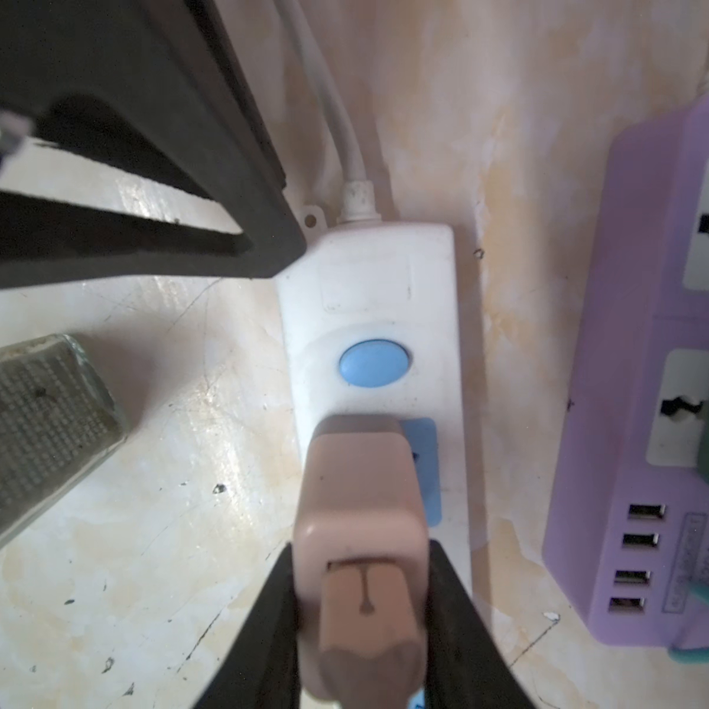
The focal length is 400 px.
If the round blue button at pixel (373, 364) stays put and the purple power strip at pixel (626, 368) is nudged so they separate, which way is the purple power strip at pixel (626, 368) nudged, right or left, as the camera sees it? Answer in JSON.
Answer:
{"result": "right"}
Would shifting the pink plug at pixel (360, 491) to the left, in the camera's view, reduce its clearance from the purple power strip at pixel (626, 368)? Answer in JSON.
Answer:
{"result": "no"}
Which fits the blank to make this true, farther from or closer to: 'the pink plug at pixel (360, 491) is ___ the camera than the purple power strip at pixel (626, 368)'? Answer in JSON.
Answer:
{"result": "closer to"}
